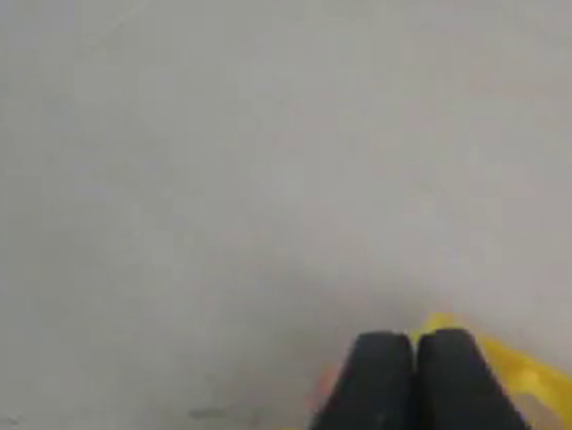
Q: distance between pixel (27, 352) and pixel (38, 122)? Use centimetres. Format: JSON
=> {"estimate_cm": 20.7}
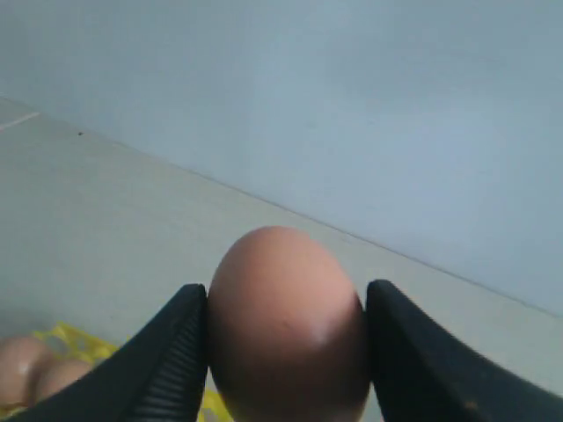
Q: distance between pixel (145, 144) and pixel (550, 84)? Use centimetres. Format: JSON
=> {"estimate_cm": 50.0}
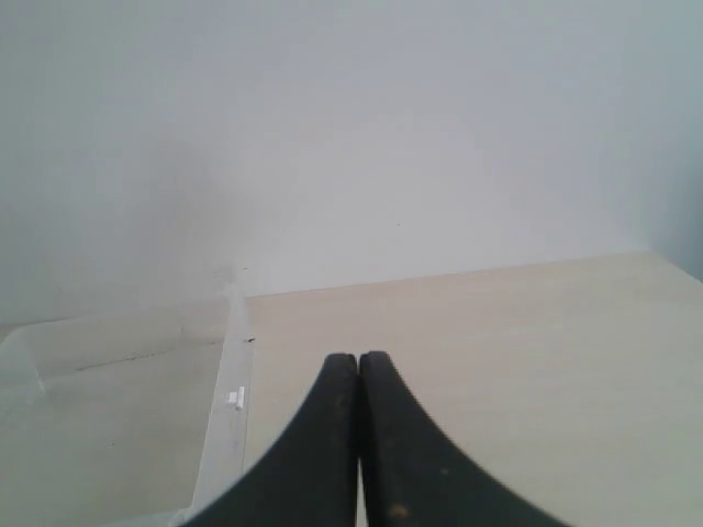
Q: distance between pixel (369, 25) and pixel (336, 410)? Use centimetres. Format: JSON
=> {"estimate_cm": 52.9}
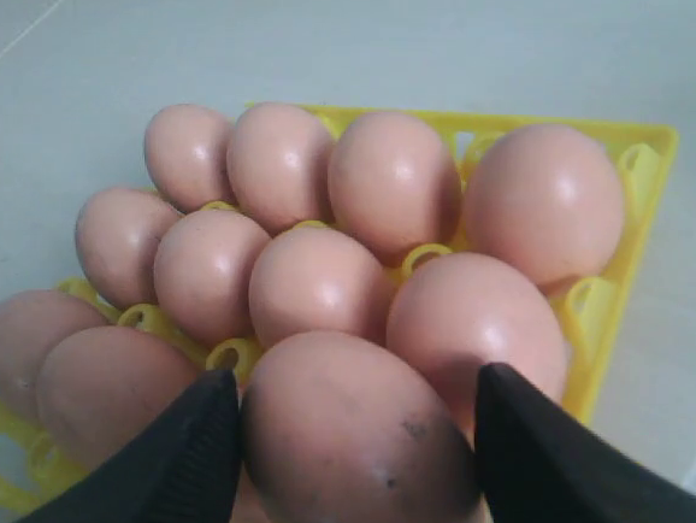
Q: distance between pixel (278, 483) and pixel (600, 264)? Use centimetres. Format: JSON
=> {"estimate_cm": 10.2}
